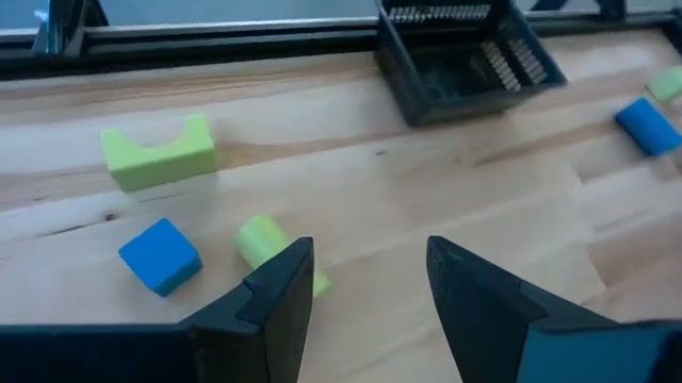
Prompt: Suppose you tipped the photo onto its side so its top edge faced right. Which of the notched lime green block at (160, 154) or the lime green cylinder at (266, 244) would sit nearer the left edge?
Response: The lime green cylinder.

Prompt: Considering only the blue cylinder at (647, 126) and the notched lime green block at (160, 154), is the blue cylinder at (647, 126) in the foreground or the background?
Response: The background.

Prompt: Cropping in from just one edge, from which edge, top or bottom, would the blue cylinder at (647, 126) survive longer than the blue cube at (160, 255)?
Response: Bottom.

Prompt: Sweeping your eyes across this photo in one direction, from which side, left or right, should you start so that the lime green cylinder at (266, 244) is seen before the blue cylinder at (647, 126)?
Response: Left.

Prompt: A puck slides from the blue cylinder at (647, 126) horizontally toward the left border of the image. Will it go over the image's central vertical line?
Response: Yes.

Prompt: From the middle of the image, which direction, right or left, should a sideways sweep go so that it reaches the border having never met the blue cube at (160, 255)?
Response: Right.

